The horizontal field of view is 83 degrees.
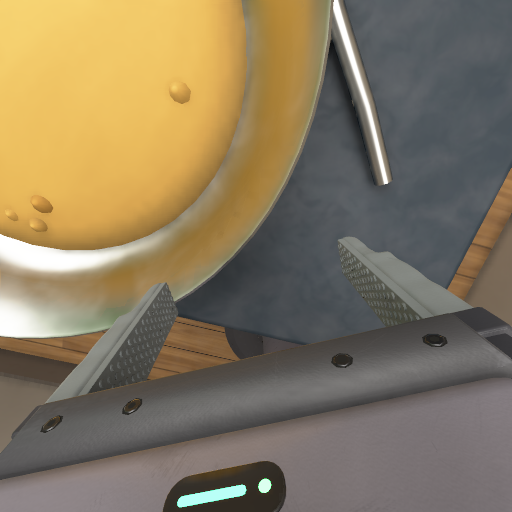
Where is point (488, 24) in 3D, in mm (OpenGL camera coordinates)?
(230, 229, -284)

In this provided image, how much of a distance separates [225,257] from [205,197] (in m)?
0.091

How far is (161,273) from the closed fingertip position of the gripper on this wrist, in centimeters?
12.6

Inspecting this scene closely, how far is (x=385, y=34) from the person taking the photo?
0.286 metres

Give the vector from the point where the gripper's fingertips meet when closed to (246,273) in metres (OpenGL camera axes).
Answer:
(-0.011, -0.008, -0.179)

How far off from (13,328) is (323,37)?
33.6cm

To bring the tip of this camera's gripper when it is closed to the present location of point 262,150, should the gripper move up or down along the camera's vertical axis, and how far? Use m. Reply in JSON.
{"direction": "up", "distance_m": 0.106}

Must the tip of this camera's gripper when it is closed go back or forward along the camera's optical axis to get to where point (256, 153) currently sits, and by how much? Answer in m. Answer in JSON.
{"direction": "forward", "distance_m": 0.072}

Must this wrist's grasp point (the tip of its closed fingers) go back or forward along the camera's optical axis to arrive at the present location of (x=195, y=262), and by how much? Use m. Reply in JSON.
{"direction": "forward", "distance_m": 0.071}

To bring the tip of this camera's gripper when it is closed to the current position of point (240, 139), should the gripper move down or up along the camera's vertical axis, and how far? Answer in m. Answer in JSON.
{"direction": "up", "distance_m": 0.126}

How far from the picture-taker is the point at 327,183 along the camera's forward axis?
330 mm

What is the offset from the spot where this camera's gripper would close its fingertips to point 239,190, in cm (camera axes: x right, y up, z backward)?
(-1.4, 7.4, -7.8)

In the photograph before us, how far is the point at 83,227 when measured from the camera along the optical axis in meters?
0.289

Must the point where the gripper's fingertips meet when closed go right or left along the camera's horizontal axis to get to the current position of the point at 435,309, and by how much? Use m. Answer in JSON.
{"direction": "right", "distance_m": 0.057}

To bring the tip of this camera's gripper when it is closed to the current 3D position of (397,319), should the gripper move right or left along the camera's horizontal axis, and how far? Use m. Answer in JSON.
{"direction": "right", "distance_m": 0.055}

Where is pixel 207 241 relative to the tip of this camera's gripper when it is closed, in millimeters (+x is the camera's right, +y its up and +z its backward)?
(-44, 27, -78)

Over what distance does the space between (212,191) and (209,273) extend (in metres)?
0.098

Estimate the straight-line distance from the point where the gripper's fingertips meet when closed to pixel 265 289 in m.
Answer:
0.189

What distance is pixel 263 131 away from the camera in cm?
25.3

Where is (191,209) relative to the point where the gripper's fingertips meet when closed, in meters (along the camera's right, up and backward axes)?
(-0.066, 0.062, -0.114)
